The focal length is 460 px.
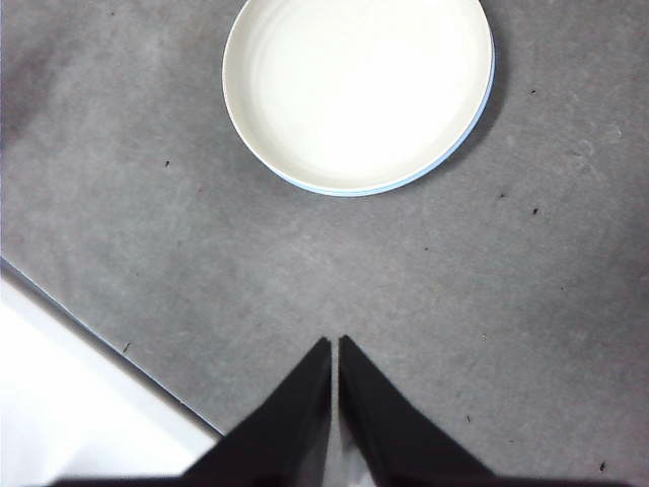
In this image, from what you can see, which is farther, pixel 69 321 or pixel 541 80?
pixel 69 321

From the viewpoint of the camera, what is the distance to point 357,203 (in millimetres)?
352

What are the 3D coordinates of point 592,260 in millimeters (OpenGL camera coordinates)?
(171, -12, -302)

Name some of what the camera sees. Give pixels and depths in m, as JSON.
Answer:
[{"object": "white plate", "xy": [357, 90], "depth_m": 0.366}, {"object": "blue plate", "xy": [482, 99], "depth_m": 0.317}]

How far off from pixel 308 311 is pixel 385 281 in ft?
0.204

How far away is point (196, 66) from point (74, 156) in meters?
0.141

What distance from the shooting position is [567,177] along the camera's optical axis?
0.317 m

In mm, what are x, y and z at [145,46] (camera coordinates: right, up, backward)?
(-177, 186, -435)

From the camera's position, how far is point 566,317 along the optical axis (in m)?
0.299

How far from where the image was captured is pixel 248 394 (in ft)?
1.112

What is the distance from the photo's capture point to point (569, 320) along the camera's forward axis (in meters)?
0.298

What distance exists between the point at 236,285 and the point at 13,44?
1.234 ft

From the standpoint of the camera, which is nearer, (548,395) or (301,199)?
(548,395)

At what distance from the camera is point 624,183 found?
0.307 m

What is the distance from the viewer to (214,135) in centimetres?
39.7

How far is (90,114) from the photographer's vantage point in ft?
1.421

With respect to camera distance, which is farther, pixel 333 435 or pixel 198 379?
pixel 198 379

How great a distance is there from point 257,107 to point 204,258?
5.25 inches
